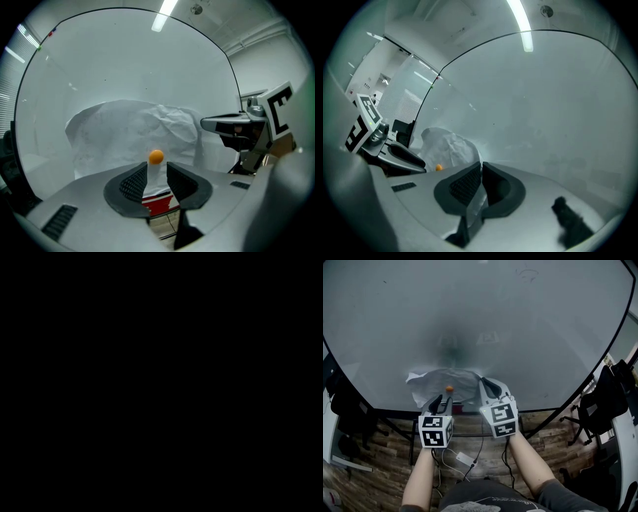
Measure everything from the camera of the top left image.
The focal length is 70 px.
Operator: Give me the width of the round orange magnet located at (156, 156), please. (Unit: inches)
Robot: 1
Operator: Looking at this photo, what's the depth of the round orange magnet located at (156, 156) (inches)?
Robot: 5
